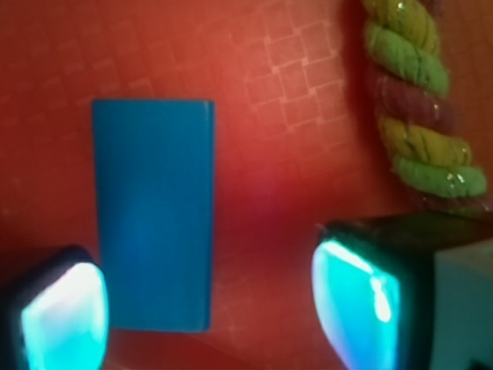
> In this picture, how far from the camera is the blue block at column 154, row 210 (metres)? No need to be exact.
0.07 m
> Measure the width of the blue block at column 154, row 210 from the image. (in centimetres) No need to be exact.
3 cm
